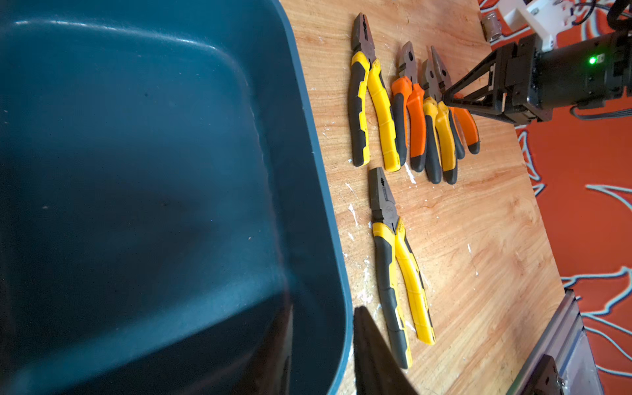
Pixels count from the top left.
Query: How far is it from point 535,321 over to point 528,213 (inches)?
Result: Around 7.4 inches.
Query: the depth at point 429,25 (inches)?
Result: Around 14.4 inches.
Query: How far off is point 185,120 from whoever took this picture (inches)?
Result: Around 6.1 inches.
